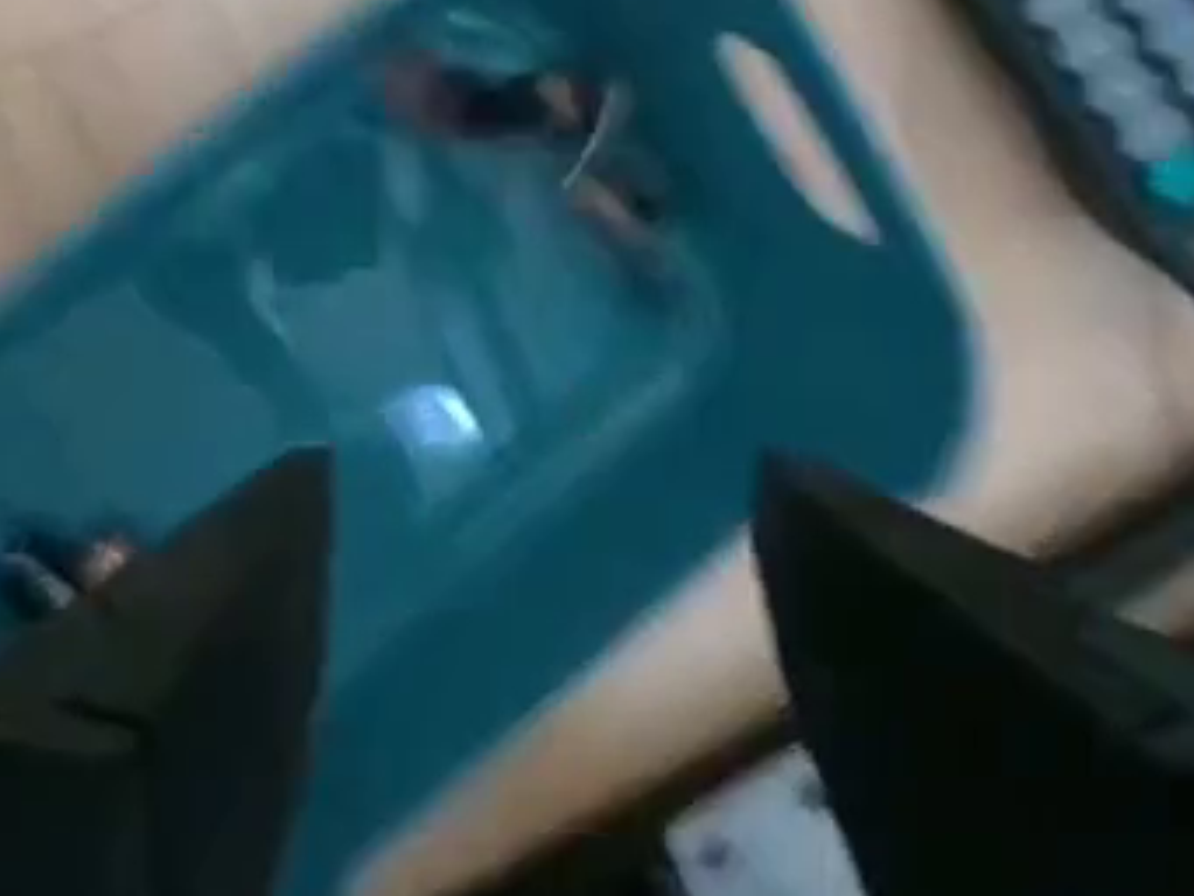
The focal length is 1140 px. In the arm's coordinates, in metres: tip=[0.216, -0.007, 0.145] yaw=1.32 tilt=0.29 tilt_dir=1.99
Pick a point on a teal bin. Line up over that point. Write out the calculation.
Teal bin: pixel (344, 285)
Spot straight below the gripper: (339, 257)
Offset right in the image ≈ 0.001 m
Offset up in the image ≈ -0.007 m
Image right, in the arm's axes = (cos(yaw), sin(yaw)) = (cos(1.32), sin(1.32)) = (0.248, 0.969)
Image up, in the arm's axes = (-sin(yaw), cos(yaw)) = (-0.969, 0.248)
Move = offset right × image right + offset up × image up = 0.001 × (0.248, 0.969) + (-0.007) × (-0.969, 0.248) = (0.007, -0.001) m
Target = tip + move = (0.216, -0.007) + (0.007, -0.001) = (0.223, -0.008) m
Distance to move = √(0.007² + (-0.001)²) = 0.007 m
Lined up before moving (within 0.02 m)? 0.007 < 0.02, so yes
